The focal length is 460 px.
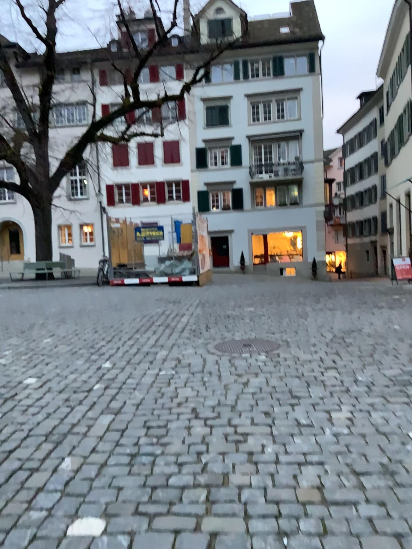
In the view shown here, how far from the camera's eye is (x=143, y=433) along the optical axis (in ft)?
10.2

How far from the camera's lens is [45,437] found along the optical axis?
3.10 metres

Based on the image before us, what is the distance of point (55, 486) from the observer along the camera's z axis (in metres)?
2.48

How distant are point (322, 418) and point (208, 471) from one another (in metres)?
1.07

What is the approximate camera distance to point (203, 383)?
4145 millimetres

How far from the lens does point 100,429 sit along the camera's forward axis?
3213 millimetres

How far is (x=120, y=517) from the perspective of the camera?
7.07 ft

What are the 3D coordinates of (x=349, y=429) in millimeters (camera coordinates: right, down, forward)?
(967, 1073, 3068)

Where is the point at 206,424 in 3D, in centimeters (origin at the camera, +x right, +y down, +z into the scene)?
(1, 110, 323)

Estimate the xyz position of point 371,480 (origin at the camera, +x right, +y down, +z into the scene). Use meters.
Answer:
(0.88, 1.13, 2.44)

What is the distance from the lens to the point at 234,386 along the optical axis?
13.3ft

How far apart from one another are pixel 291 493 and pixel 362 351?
9.39 feet

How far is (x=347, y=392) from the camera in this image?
3744mm

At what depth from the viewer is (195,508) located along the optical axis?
2209mm

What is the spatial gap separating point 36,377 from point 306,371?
260 centimetres
